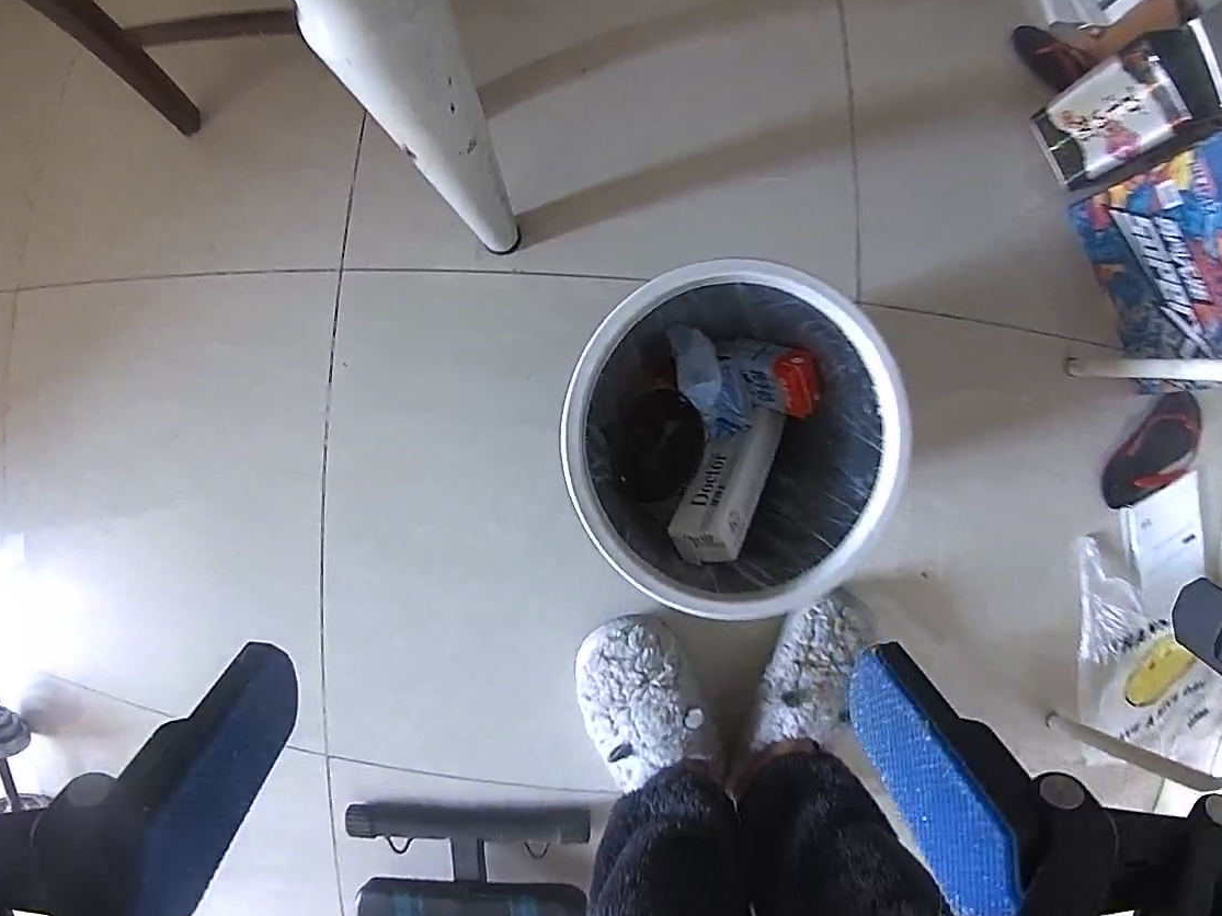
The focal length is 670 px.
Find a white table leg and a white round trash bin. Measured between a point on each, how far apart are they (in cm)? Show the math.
White table leg: pixel (444, 114), depth ≈ 35.9 cm
White round trash bin: pixel (876, 497), depth ≈ 45.3 cm
Gap across the image ≈ 37.8 cm
Depth gap = 45.3 − 35.9 = 9.4 cm
Straight-line distance = √(gap across the image² + depth gap²) = √(37.8² + 9.4²) = 39.0 cm
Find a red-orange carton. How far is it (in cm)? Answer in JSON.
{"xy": [797, 382], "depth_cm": 53.0}
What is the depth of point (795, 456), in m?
0.57
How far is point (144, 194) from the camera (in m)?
0.74
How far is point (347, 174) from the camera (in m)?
0.73
